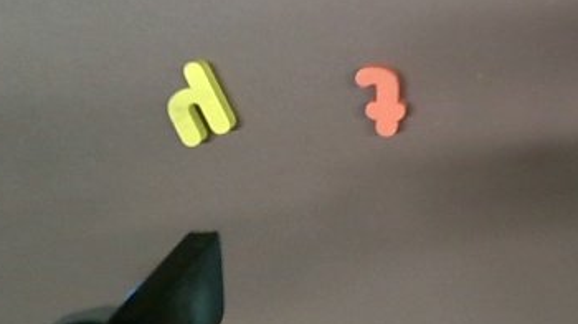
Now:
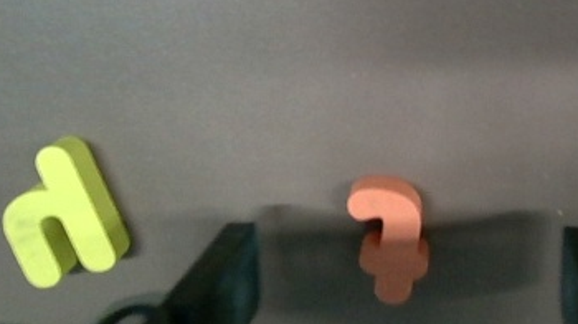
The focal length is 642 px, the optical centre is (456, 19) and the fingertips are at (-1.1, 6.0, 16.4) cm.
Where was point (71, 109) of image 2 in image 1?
[200, 45]
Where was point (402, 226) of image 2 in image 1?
[388, 88]
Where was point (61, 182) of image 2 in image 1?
[198, 84]
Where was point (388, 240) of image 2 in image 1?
[380, 97]
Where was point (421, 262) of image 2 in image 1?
[401, 109]
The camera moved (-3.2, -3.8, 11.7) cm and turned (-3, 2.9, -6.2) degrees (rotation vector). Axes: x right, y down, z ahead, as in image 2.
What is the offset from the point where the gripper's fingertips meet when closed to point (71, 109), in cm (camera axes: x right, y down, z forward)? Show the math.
Match in image 1: (200, 45)
Lens distortion: small
With the camera's turn undone = (200, 45) rotated by (3, -2.9, 6.2) degrees = (162, -19)
Parallax in y = -19 − 109 = -128 px
Pixels from centre = -19 − 19 = -38 px
Depth = (focal length × move down − pixels from centre × move ahead) ÷ parallax = (642 × (-3.8) − (-38) × 11.7) ÷ (-128) = (-2439.6 − (-444.6)) ÷ (-128) = -1995 ÷ (-128) = 15.6 cm
Right of the camera = (x − centre x) × depth ÷ focal length = (71 − 456) × 15.6 ÷ 642 = -9.4 cm
Down from the camera = (y − centre y) × depth ÷ focal length = (109 − 19) × 15.6 ÷ 642 = 2.2 cm
From the fingertips = (right, down, depth) − fingertips = (-9.4, 2.2, 15.6) − (-1.1, 6.0, 16.4) = (-8.3, -3.8, -0.8) cm
If I closed now, would that point be between the fingertips? no
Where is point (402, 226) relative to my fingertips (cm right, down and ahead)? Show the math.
Match in image 1: (388, 88)
Lens distortion: small
With the camera's turn undone = (388, 88) rotated by (3, -2.9, 6.2) degrees = (350, 45)
Parallax in y = 45 − 226 = -181 px
Pixels from centre = 45 − 19 = 26 px
Depth = (focal length × move down − pixels from centre × move ahead) ÷ parallax = (642 × (-3.8) − 26 × 11.7) ÷ (-181) = (-2439.6 − 304.2) ÷ (-181) = -2743.8 ÷ (-181) = 15.2 cm
Right of the camera = (x − centre x) × depth ÷ focal length = (402 − 456) × 15.2 ÷ 642 = -1.3 cm
Down from the camera = (y − centre y) × depth ÷ focal length = (226 − 19) × 15.2 ÷ 642 = 4.9 cm
From the fingertips = (right, down, depth) − fingertips = (-1.3, 4.9, 15.2) − (-1.1, 6.0, 16.4) = (-0.2, -1.1, -1.2) cm
If I closed now, would that point be between the fingertips? maybe
